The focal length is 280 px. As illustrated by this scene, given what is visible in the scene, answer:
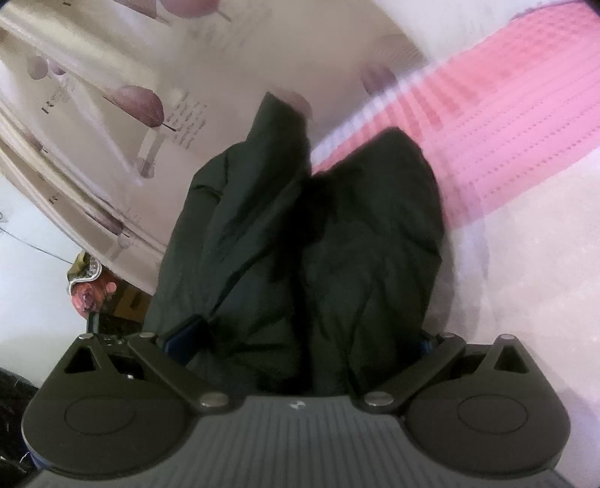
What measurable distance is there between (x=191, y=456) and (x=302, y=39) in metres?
0.509

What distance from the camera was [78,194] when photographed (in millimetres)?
794

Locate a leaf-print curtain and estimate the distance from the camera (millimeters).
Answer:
(113, 113), 560 millimeters

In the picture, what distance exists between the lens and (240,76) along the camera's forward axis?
445 millimetres

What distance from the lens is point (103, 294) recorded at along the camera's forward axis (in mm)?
1104

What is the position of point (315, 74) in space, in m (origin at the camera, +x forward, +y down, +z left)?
(0.412, -0.315, -0.030)

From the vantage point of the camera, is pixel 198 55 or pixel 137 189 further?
pixel 137 189

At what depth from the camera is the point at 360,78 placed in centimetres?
40.8

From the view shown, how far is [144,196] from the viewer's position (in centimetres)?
77.6

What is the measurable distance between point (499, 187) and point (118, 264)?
1339 mm

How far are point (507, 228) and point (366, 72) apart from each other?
400 millimetres

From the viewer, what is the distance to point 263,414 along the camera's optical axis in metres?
0.054

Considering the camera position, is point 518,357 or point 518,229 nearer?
point 518,357

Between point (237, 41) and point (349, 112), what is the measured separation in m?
0.244

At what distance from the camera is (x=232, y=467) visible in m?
0.038

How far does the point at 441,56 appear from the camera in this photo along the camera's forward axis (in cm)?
33.5

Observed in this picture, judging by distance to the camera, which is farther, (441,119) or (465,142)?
(441,119)

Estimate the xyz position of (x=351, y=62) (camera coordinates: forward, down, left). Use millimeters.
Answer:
(385, -327, -91)
